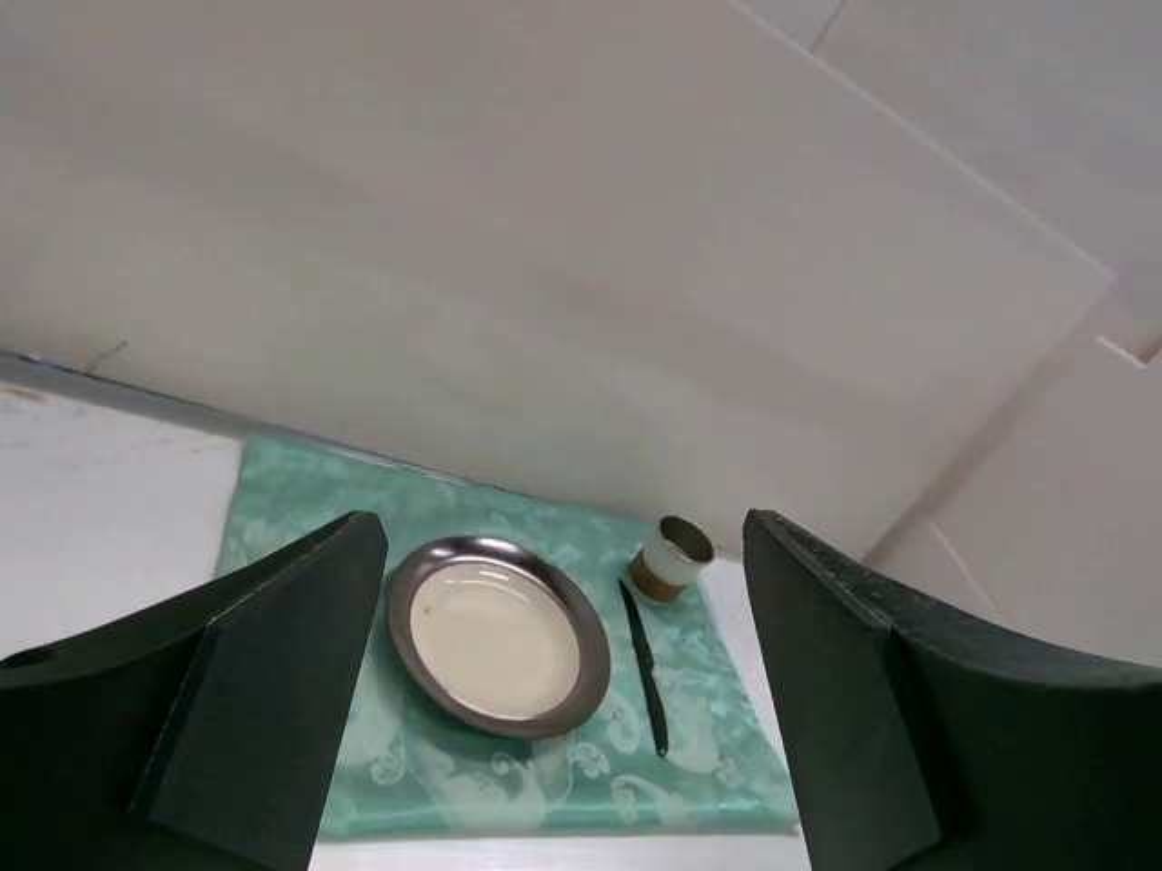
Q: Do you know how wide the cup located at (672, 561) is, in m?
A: 0.075 metres.
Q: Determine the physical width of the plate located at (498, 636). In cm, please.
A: 22.0 centimetres.
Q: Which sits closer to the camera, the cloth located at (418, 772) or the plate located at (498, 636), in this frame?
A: The cloth.
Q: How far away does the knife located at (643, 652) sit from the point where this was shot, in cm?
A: 75.6 centimetres.
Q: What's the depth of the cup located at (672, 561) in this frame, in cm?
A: 79.6 centimetres.
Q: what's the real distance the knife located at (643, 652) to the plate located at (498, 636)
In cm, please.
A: 17.3 centimetres.
